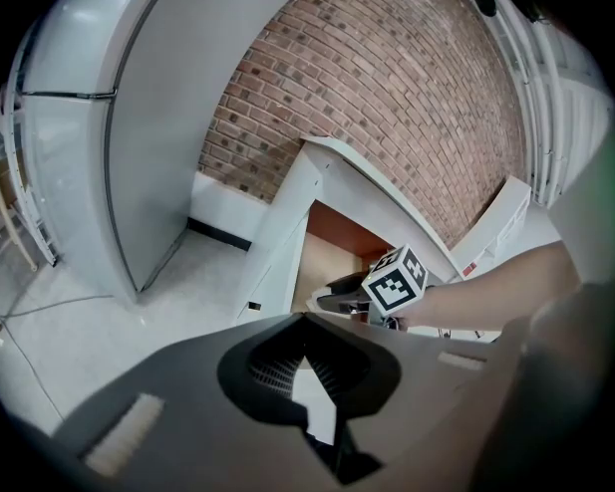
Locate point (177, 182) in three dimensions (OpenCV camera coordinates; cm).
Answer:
(-52.5, -25.4, 46.2)

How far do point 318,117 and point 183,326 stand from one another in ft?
3.601

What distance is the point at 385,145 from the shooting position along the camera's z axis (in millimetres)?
656

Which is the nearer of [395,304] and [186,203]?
[395,304]

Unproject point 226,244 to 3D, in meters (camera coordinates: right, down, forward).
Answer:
(-0.504, -0.007, 0.870)

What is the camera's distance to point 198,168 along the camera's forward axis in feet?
2.036

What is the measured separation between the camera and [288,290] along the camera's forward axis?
21.2 cm

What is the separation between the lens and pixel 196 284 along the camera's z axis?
2.057 ft

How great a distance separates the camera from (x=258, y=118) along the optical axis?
0.523 m

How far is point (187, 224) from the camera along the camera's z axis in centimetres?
75.3

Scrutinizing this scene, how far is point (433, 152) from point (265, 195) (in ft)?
3.478

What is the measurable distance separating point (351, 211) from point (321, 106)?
2.011 feet

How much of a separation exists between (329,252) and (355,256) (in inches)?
4.31

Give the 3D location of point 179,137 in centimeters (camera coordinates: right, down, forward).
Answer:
(-41.3, -34.9, 32.5)

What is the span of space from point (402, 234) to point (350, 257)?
0.179 m

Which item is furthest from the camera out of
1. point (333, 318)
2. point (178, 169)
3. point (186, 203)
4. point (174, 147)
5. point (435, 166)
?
point (435, 166)

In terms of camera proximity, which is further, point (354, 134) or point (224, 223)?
point (224, 223)

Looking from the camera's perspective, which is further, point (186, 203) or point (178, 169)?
point (186, 203)

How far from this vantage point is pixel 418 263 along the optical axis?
197 millimetres

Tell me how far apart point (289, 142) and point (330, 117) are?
0.228m

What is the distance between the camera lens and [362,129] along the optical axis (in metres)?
0.601

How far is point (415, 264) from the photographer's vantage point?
7.50 inches

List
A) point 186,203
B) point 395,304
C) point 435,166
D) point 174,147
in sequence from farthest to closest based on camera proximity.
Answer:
1. point 435,166
2. point 186,203
3. point 174,147
4. point 395,304
